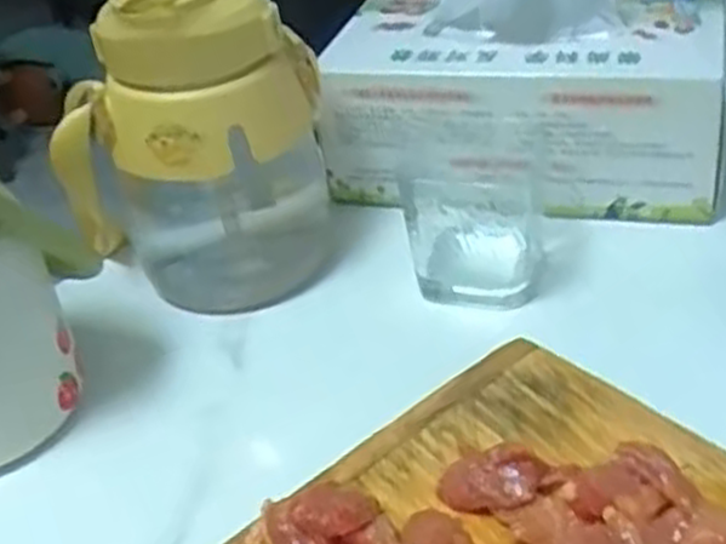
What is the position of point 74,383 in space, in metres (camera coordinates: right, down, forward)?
(-0.138, 0.053, 0.464)

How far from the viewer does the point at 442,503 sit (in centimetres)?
35.2

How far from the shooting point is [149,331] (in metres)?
0.52

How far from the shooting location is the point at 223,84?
45.6cm

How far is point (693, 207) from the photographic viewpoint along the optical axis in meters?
0.53

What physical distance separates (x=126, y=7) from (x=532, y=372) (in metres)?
0.25

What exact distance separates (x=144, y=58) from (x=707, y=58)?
293 mm

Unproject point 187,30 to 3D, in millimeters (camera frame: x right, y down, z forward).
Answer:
(-81, -111, 438)

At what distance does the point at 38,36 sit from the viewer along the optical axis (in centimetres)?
217.4

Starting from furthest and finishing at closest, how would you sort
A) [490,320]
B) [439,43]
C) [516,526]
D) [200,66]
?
[439,43] > [490,320] > [200,66] > [516,526]

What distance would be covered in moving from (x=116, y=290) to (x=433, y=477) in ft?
0.84

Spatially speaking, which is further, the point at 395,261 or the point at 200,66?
the point at 395,261

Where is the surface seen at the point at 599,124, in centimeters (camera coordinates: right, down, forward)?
(12.9, -8.1, 51.0)

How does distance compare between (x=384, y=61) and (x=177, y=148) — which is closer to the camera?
(x=177, y=148)

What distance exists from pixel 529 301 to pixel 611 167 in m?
0.09

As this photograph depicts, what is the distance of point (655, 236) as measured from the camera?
0.52m

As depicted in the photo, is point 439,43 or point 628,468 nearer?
point 628,468

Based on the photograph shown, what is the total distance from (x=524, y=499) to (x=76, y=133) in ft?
0.97

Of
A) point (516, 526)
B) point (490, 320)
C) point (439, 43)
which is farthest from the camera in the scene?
point (439, 43)

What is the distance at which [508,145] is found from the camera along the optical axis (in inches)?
20.83

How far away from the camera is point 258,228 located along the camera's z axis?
585 mm

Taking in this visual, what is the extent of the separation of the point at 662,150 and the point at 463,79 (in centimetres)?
11.6

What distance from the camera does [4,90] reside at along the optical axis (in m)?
2.21
